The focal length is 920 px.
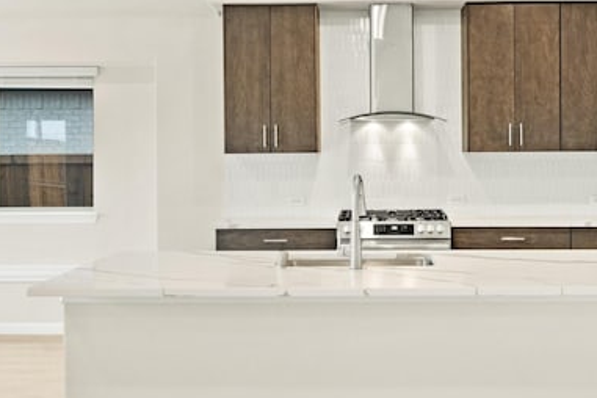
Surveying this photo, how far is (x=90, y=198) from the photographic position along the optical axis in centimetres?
681

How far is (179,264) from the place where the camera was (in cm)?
348

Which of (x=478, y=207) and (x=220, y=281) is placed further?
(x=478, y=207)

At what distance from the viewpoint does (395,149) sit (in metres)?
6.24

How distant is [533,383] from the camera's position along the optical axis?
2977 millimetres

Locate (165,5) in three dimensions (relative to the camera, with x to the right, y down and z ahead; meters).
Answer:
(-0.89, -1.30, 6.29)

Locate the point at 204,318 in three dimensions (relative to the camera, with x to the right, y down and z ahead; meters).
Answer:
(-0.31, 0.40, 3.06)

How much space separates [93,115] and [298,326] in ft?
13.5

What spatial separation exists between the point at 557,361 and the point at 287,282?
919mm

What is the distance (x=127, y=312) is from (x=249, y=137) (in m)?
2.93

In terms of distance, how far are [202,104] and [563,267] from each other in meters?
3.70

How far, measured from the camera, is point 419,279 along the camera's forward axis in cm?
296

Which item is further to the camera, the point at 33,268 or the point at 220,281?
the point at 33,268

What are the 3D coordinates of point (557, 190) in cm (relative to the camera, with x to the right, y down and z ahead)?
(174, -6, 612)

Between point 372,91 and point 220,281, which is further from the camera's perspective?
point 372,91

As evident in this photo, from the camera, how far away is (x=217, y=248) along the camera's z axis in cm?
589

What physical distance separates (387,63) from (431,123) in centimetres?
56

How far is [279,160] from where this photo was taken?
20.7 feet

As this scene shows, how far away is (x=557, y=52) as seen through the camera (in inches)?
225

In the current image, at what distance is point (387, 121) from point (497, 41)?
3.01 ft

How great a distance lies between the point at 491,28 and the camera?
5777mm
